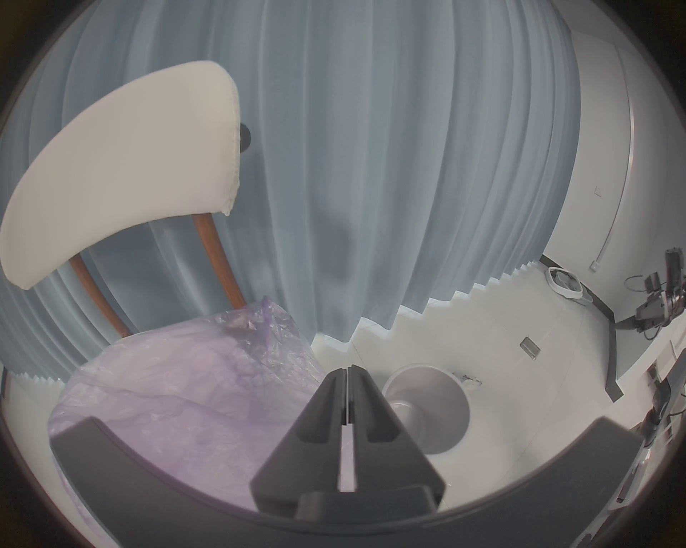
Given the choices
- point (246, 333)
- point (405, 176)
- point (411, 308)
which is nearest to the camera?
point (246, 333)

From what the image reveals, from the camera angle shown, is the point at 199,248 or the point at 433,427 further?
the point at 433,427

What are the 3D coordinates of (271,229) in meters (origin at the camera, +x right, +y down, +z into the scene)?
(-0.137, -0.086, 0.337)

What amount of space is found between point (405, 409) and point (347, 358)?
28.2cm

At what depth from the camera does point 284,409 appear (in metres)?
0.180

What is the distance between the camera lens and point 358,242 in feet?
1.420

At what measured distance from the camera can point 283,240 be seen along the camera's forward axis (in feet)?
1.207

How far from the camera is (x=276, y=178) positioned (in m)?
0.298

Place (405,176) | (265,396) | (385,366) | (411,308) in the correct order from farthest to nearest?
(411,308) → (385,366) → (405,176) → (265,396)

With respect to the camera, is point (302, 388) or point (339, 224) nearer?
point (302, 388)

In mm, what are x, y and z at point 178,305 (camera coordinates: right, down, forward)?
(-465, 89, 413)

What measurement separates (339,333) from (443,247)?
0.506 meters

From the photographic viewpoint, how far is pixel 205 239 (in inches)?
9.12

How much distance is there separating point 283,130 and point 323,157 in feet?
0.339

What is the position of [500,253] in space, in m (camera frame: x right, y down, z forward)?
(0.955, -0.128, 0.909)

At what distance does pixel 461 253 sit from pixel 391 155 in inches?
21.68

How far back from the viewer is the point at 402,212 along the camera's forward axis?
0.494m

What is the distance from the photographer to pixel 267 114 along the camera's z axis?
225 mm

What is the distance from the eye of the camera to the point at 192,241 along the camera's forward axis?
29.4 centimetres

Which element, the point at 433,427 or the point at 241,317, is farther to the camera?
the point at 433,427

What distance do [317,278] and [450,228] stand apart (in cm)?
49.8

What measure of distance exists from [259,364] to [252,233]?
256 mm

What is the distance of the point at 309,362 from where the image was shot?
0.782 feet
